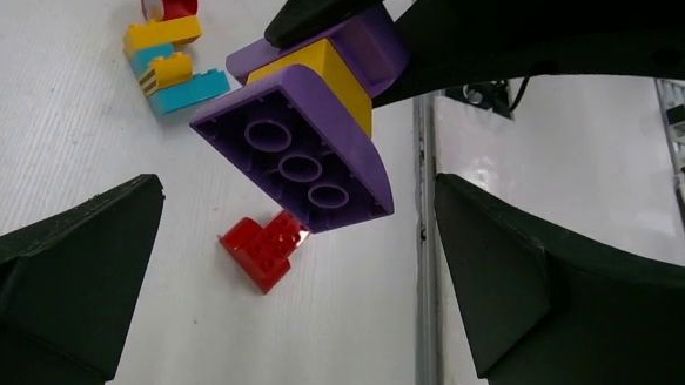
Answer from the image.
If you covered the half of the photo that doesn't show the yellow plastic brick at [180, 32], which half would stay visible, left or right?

left

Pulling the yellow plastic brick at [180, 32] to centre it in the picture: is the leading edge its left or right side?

right

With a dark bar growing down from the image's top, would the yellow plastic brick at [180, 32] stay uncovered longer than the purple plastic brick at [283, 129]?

no

